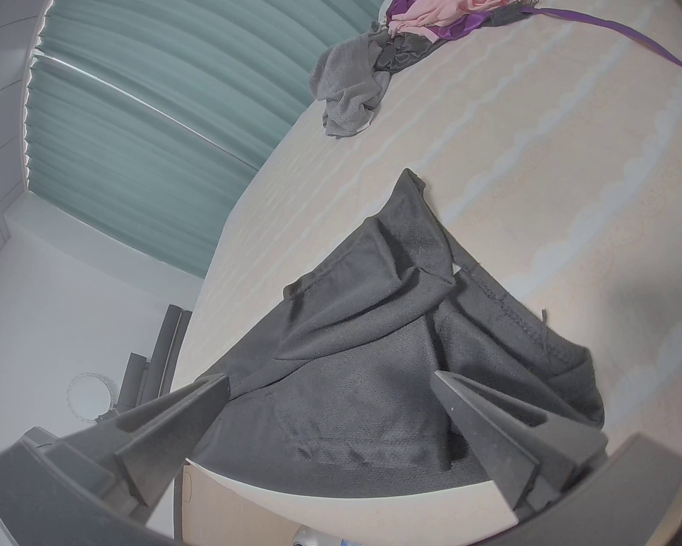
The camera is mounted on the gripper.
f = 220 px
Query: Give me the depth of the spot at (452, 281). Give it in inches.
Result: 4.8
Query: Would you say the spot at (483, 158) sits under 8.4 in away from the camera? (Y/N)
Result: Y
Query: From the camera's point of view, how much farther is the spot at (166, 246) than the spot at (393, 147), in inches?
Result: 68.6
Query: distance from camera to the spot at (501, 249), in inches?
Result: 4.6
